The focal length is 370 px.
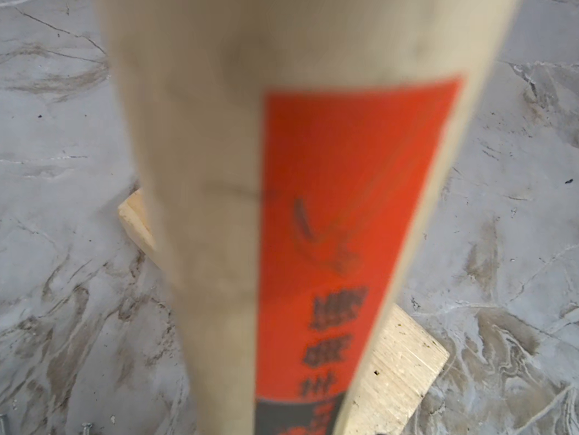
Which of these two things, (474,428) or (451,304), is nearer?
(474,428)

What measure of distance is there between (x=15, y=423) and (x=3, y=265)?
9.5 cm

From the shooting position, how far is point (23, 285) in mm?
224

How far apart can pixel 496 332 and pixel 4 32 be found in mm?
449

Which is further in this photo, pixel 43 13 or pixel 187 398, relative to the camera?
pixel 43 13

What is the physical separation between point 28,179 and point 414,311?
291 millimetres

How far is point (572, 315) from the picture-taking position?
285mm

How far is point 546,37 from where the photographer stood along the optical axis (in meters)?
0.417

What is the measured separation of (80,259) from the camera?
238 mm

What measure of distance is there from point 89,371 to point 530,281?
1.022ft

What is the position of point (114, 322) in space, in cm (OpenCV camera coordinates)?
(-11.4, 6.4, 22.4)

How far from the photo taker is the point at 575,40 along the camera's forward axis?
42.2cm

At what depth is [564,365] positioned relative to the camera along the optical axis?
266mm

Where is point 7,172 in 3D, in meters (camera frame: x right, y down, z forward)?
(-0.207, -0.030, 0.256)

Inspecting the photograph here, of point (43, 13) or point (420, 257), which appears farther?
point (43, 13)

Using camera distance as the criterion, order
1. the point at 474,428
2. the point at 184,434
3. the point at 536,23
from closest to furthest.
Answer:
the point at 184,434, the point at 474,428, the point at 536,23

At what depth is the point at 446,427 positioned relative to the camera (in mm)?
234

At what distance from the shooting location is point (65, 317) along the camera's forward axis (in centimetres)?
22.0

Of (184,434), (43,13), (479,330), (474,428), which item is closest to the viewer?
(184,434)

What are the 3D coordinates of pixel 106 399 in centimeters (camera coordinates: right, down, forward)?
(-11.0, 10.3, 20.4)

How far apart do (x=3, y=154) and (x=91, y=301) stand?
13.2 centimetres

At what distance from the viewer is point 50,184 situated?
0.257 metres

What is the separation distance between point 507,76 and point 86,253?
1.302 ft
